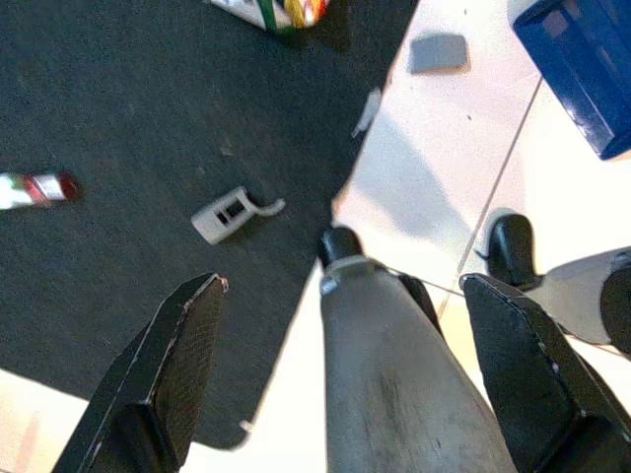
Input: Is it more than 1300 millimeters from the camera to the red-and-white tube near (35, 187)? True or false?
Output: False.
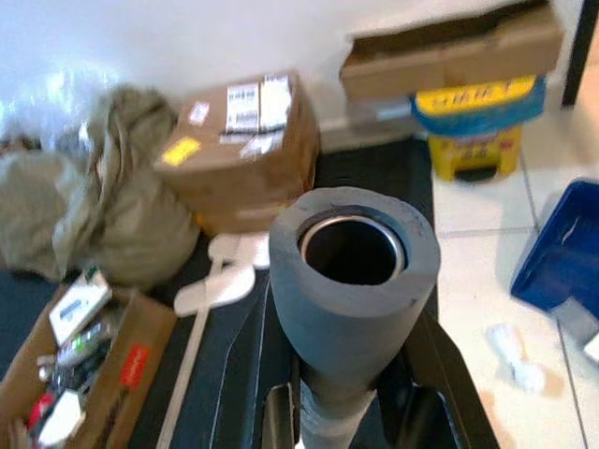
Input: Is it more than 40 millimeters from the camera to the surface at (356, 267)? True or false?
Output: True.
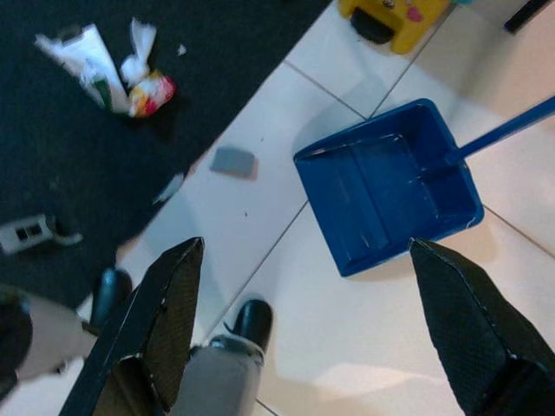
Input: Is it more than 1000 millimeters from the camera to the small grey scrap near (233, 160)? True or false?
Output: False.
